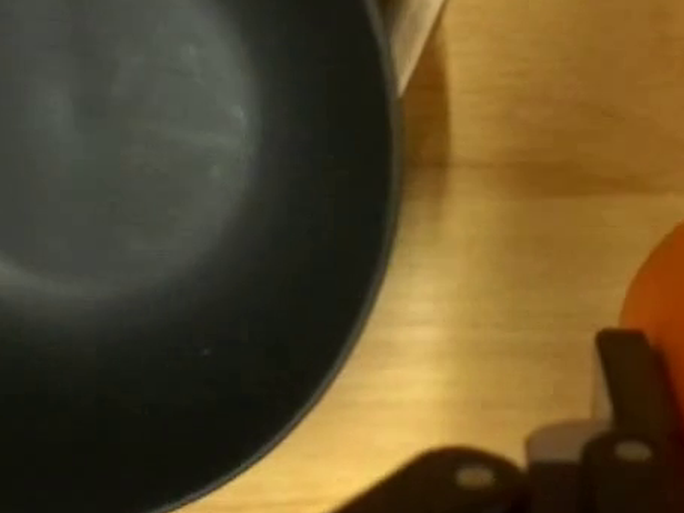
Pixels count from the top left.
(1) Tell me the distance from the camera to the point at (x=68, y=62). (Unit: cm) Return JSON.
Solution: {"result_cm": 28.2}
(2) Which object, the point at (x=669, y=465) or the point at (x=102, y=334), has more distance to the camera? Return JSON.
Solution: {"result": "point at (x=102, y=334)"}
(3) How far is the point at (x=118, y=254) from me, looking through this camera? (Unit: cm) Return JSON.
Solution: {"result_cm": 29.2}
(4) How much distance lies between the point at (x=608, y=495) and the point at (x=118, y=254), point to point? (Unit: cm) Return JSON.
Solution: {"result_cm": 19.9}
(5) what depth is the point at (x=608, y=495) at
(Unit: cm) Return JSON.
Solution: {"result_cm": 11.3}
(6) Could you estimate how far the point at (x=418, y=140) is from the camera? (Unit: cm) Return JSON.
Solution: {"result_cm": 27.6}
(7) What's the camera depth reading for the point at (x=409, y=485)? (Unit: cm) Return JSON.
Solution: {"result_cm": 11.8}
